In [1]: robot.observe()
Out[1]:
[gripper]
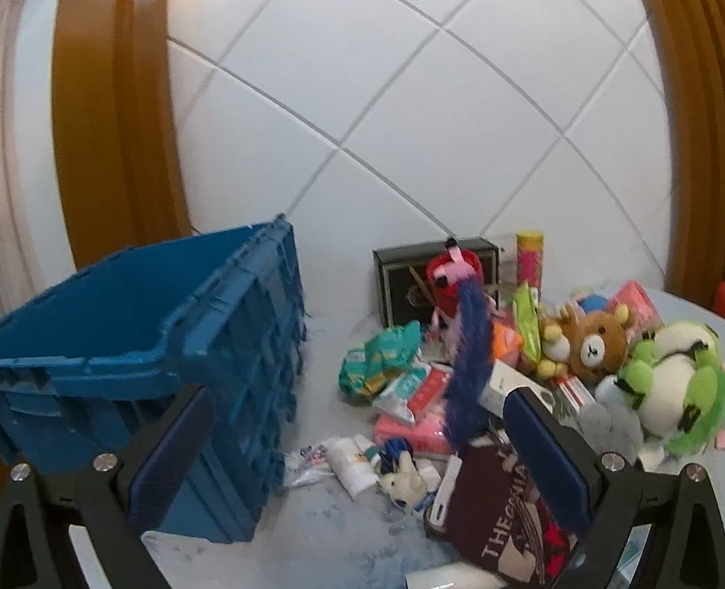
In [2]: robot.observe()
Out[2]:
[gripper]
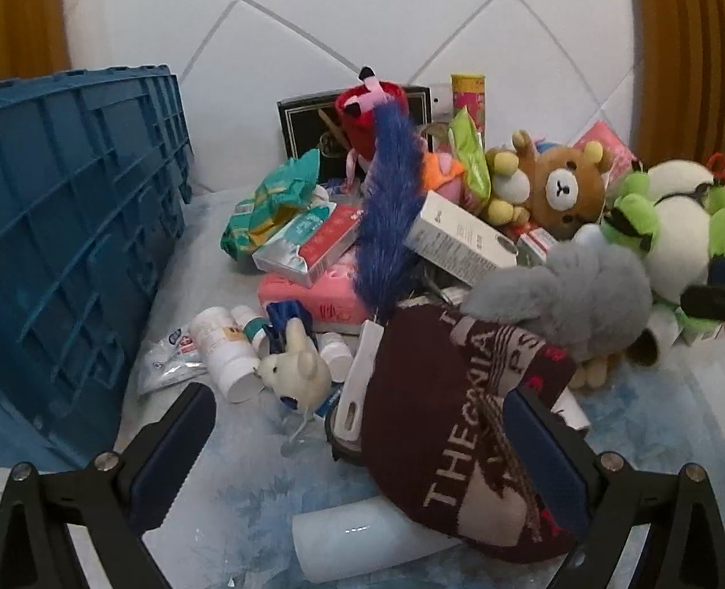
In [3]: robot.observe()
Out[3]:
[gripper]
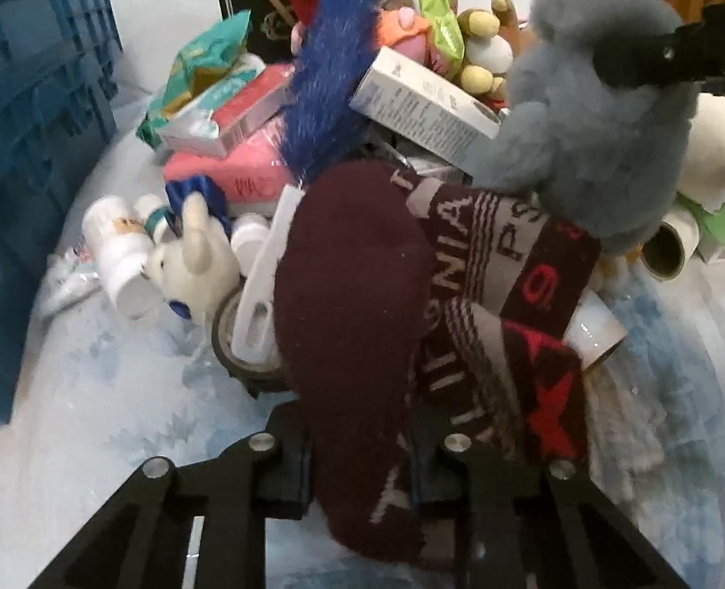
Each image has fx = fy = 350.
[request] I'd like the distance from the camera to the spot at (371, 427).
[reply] Close to 3.6 inches.
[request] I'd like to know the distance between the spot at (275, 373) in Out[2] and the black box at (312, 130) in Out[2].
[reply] About 18.7 inches, straight-line.
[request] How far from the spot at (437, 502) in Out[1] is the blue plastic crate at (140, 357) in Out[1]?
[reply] About 13.0 inches, straight-line.
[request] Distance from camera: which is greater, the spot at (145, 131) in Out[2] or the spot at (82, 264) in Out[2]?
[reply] The spot at (145, 131) in Out[2] is deeper.
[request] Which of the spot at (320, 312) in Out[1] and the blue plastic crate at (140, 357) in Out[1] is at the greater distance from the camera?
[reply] The spot at (320, 312) in Out[1] is the farther one.
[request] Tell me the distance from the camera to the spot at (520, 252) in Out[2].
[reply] I'd say 13.9 inches.
